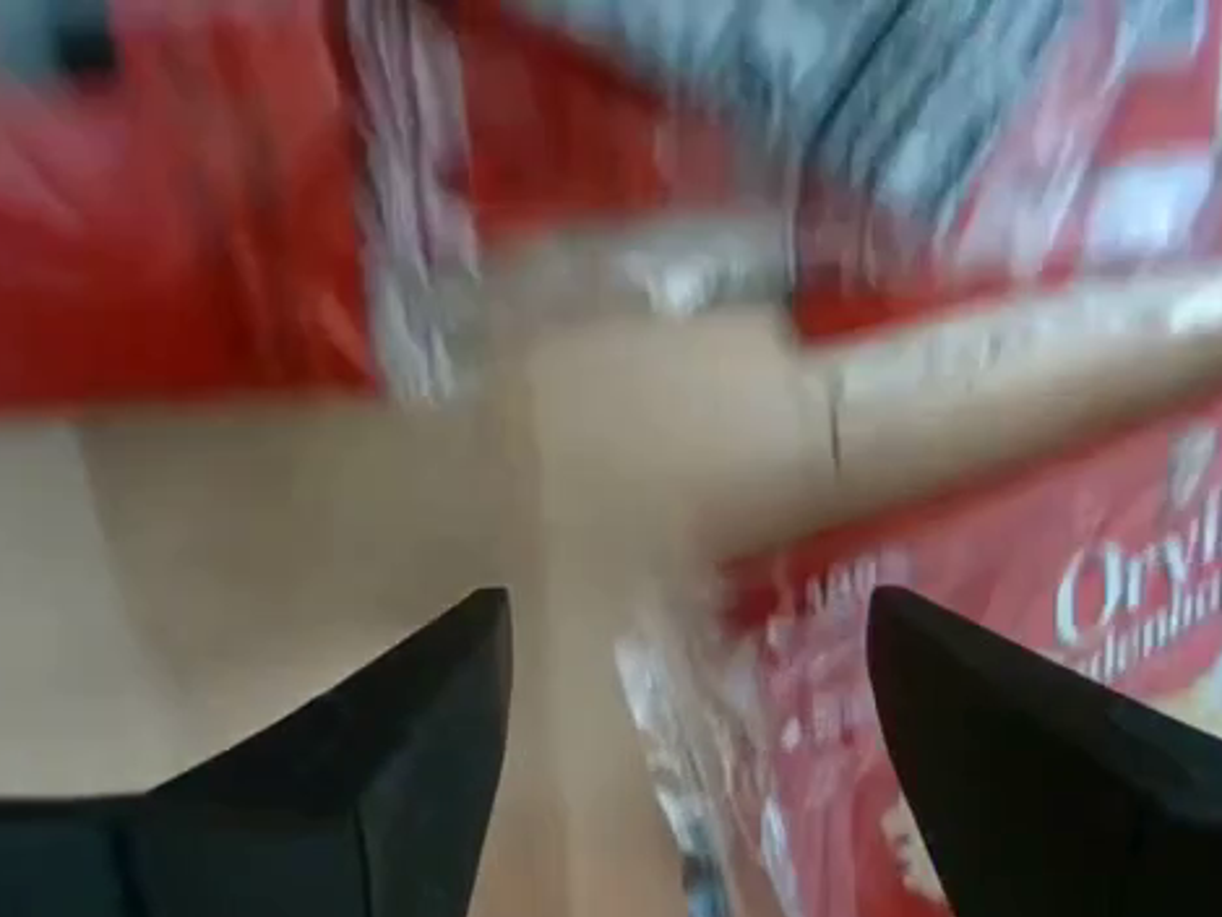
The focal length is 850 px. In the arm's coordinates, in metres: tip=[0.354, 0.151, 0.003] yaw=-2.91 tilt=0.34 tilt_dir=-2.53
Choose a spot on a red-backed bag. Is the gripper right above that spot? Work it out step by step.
Red-backed bag: at (79, 160)
Going straight down, the gripper lands at: (659, 578)
Offset right in the picture ≈ -0.061 m
Offset up in the picture ≈ 0.054 m
Picture right, in the arm's axes = (cos(yaw), sin(yaw)) = (cos(-2.91), sin(-2.91)) = (-0.973, -0.230)
Picture up, in the arm's axes = (-sin(yaw), cos(yaw)) = (0.230, -0.973)
Move = offset right × picture right + offset up × picture up = -0.061 × (-0.973, -0.230) + 0.054 × (0.230, -0.973) = (0.072, -0.039) m
Goal = tip + move = (0.354, 0.151) + (0.072, -0.039) = (0.426, 0.112) m
Length of the move = √(0.072² + (-0.039)²) = 0.082 m
Lined up (within 0.02 m)? 0.082 ≥ 0.02, so no
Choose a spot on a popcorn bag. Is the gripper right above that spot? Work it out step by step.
Popcorn bag: at (1212, 558)
Going straight down, the gripper lands at: (659, 578)
Offset right in the picture ≈ 0.094 m
Offset up in the picture ≈ -0.003 m
Picture right, in the arm's axes = (cos(yaw), sin(yaw)) = (cos(-2.91), sin(-2.91)) = (-0.973, -0.230)
Picture up, in the arm's axes = (-sin(yaw), cos(yaw)) = (0.230, -0.973)
Move = offset right × picture right + offset up × picture up = 0.094 × (-0.973, -0.230) + (-0.003) × (0.230, -0.973) = (-0.092, -0.019) m
Goal = tip + move = (0.354, 0.151) + (-0.092, -0.019) = (0.262, 0.132) m
Length of the move = √((-0.092)² + (-0.019)²) = 0.094 m
Lined up (within 0.02 m)? 0.094 ≥ 0.02, so no
